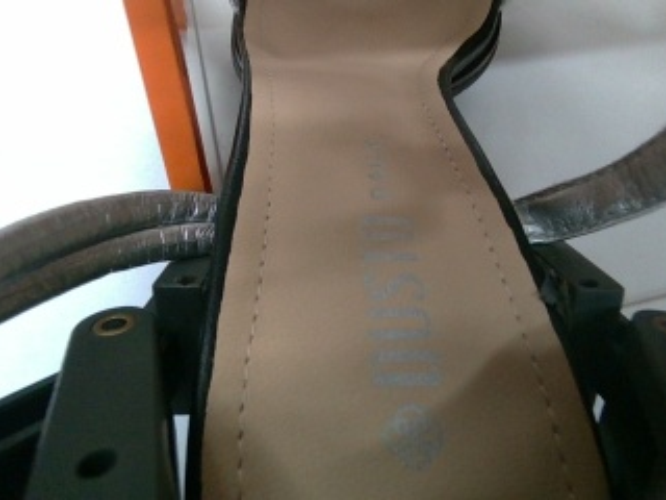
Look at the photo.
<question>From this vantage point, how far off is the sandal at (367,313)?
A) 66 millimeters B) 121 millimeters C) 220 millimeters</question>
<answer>A</answer>
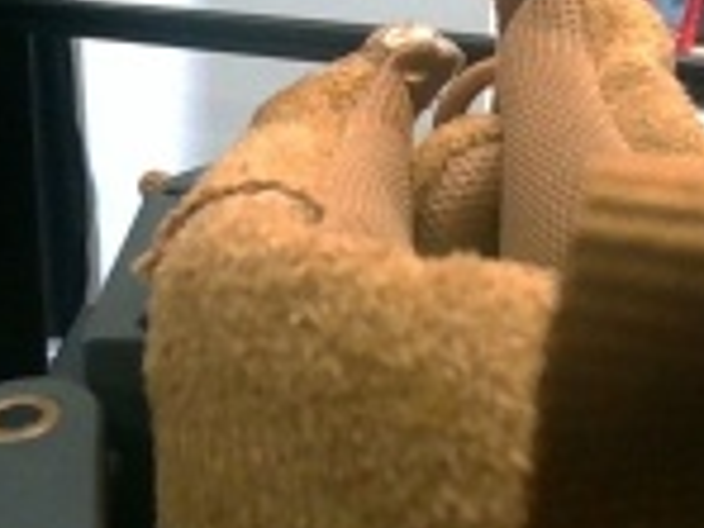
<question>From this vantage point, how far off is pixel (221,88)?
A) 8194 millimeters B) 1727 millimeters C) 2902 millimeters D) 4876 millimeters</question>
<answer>B</answer>
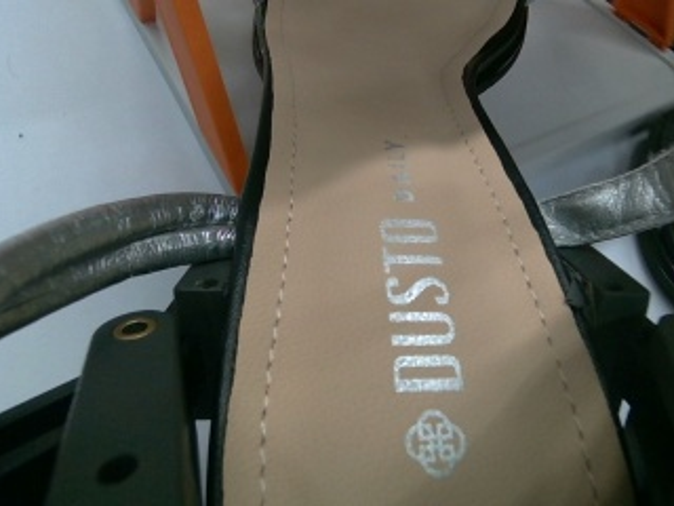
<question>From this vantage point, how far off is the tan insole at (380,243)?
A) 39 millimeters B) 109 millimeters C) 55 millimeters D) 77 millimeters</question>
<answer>D</answer>
